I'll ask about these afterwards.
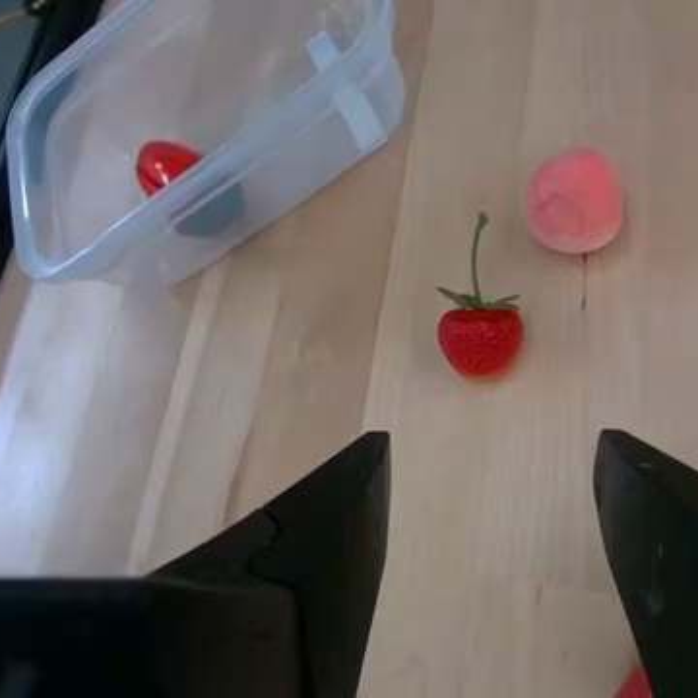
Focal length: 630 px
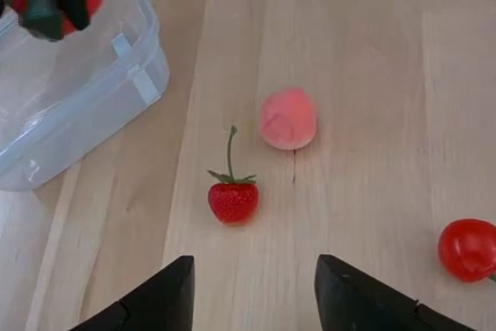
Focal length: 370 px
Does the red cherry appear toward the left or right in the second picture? Right.
